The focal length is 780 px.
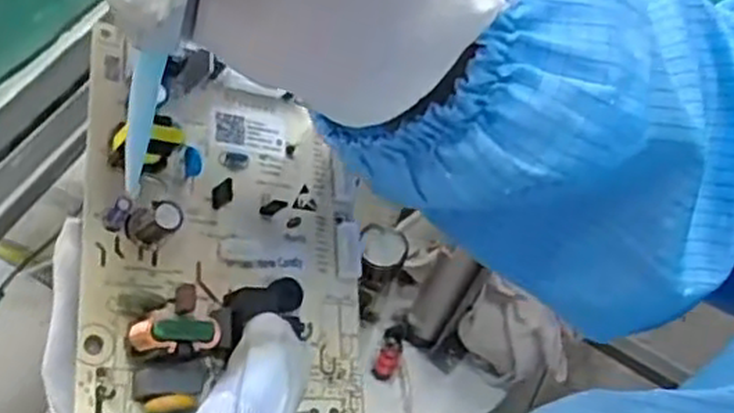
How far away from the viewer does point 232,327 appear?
0.246m

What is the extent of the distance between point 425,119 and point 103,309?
112 millimetres

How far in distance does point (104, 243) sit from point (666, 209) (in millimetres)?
188

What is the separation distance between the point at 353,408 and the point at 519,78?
0.130 m

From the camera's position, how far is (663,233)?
10.93 inches

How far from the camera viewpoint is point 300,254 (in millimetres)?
278

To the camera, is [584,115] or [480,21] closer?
[480,21]

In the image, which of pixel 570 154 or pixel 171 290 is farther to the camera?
pixel 171 290

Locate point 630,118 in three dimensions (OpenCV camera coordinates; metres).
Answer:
(0.071, -0.024, 0.213)

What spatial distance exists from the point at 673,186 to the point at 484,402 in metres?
0.439

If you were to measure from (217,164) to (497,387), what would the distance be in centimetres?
46.8

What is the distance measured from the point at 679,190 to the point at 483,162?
0.305 feet

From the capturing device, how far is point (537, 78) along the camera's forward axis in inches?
8.14

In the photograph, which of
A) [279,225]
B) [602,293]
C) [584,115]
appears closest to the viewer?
[584,115]

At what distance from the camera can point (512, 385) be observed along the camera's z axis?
0.673 meters

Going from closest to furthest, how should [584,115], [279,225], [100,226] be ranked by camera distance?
[584,115]
[100,226]
[279,225]

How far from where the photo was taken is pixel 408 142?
0.218 metres

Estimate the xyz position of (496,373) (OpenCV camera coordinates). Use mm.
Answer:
(111, 144, 674)

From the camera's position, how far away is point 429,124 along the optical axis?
0.212 metres

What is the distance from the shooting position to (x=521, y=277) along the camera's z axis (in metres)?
0.311

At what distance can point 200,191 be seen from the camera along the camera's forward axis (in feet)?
0.862

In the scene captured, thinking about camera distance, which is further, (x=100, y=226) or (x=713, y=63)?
(x=713, y=63)

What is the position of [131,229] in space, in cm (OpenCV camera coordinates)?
(-7.4, 0.7, 24.4)
